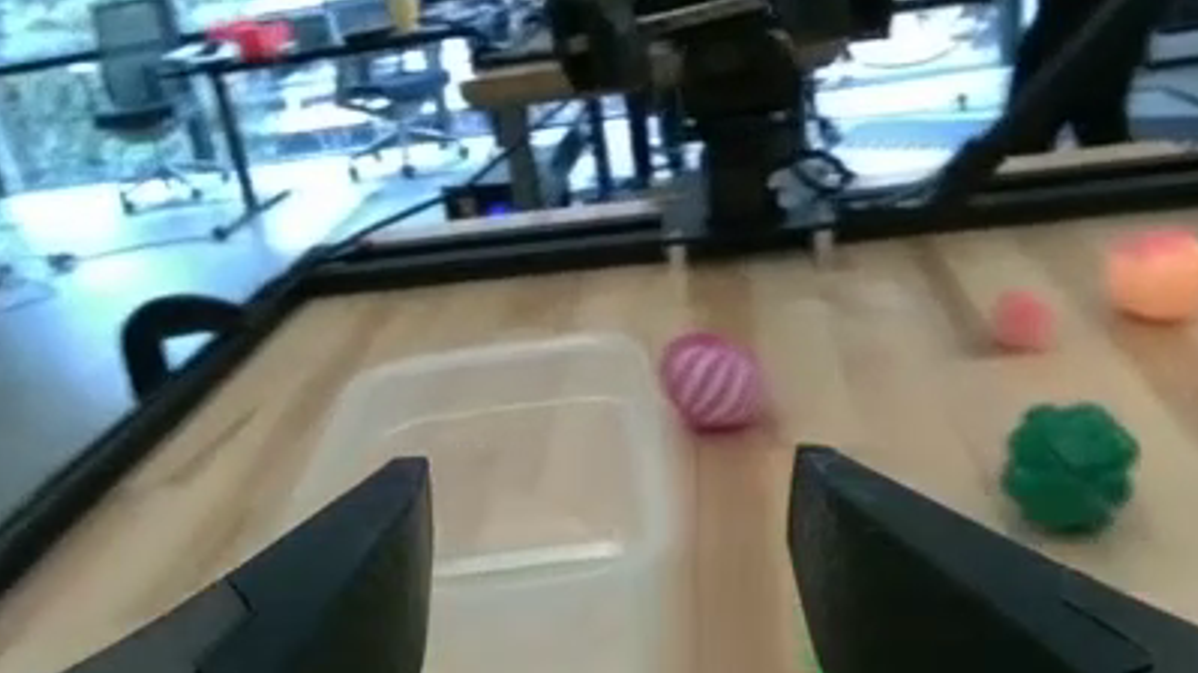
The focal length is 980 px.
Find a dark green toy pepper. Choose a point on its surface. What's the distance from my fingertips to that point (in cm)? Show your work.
Where the fingertips would meet: pixel (604, 496), depth ≈ 11.0 cm
Dark green toy pepper: pixel (1076, 449), depth ≈ 36.4 cm
Ahead = object depth - fingertip depth = 36.4 - 11.0 = 25.4 cm
Right of the fingertips ≈ 20.2 cm
Down from the fingertips ≈ 2.7 cm
Distance = √(ahead² + right² + down²) = √(25.4² + 20.2² + 2.7²) = 32.6 cm
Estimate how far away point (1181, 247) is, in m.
0.52
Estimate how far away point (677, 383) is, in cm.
49.1
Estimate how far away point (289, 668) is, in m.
0.06
